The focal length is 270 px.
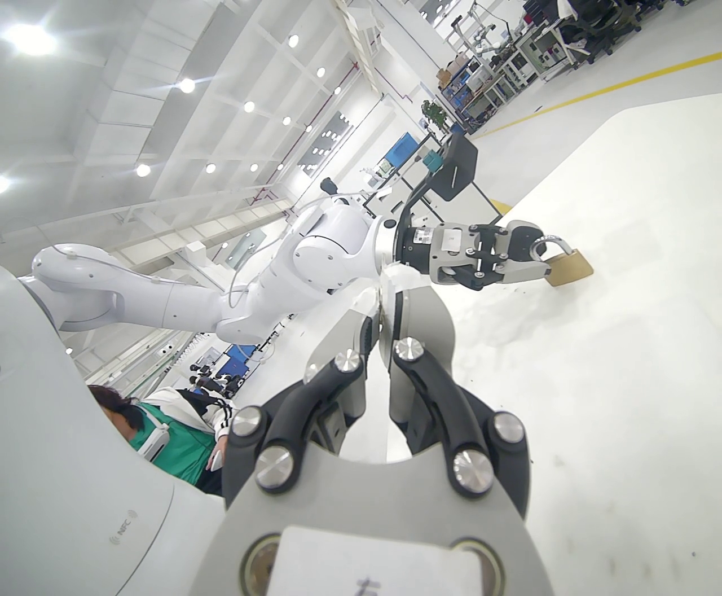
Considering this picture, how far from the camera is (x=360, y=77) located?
5134mm

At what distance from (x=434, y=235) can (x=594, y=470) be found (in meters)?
0.252

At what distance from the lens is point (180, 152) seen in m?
3.662

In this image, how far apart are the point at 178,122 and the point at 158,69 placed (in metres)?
0.734

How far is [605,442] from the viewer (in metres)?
0.182

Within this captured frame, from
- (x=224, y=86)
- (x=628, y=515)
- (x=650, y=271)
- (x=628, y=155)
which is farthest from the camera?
(x=224, y=86)

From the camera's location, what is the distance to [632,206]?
29.9 cm

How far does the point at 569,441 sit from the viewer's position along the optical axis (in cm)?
20.1

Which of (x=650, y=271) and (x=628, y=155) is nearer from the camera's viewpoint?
(x=650, y=271)

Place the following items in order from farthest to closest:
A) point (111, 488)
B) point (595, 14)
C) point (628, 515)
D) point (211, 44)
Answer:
point (211, 44) > point (595, 14) > point (111, 488) > point (628, 515)

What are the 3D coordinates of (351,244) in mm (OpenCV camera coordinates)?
(-15, -49, 344)

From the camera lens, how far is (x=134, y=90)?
2.570m

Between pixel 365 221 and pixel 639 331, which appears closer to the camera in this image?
pixel 639 331

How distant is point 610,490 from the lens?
0.160 meters

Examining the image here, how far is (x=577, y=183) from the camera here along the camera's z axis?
0.414 m

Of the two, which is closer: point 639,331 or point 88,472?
point 639,331

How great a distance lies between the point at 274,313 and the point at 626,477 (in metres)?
0.445

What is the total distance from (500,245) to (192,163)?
495.6 centimetres

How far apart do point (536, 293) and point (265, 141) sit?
585.9 cm

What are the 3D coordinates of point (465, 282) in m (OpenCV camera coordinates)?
(0.115, -0.001, 0.304)

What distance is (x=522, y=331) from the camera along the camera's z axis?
0.314 m

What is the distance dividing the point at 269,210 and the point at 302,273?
5925 mm

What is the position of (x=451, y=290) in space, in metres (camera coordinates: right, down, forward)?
(0.163, 0.013, 0.498)
